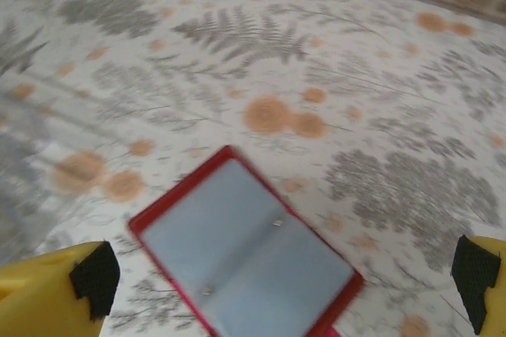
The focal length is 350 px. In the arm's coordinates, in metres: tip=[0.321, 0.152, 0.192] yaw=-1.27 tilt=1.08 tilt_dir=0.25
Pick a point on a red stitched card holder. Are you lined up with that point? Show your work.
Red stitched card holder: at (251, 270)
Where the gripper would land, going straight down: (265, 329)
Offset right in the picture ≈ -0.010 m
Offset up in the picture ≈ 0.038 m
Picture right, in the arm's axes = (cos(yaw), sin(yaw)) = (cos(-1.27), sin(-1.27)) = (0.296, -0.955)
Picture up, in the arm's axes = (-sin(yaw), cos(yaw)) = (0.955, 0.296)
Move = offset right × picture right + offset up × picture up = -0.010 × (0.296, -0.955) + 0.038 × (0.955, 0.296) = (0.033, 0.021) m
Goal = tip + move = (0.321, 0.152) + (0.033, 0.021) = (0.354, 0.173) m
Length of the move = √(0.033² + 0.021²) = 0.039 m
Lined up (within 0.02 m)? 0.039 ≥ 0.02, so no
